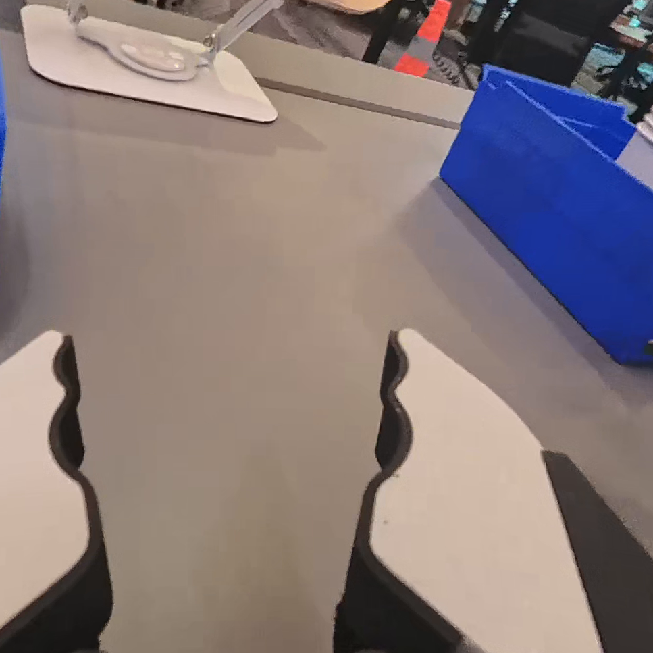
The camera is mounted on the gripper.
What's the camera's distance to point 616,315? Answer in a sentence. That's 44.5 cm.
What's the camera's distance to point 301,527? Answer in a sentence. That's 22.2 cm.
What's the camera's distance to point 466,262? Answer in a sentence. That's 47.6 cm.
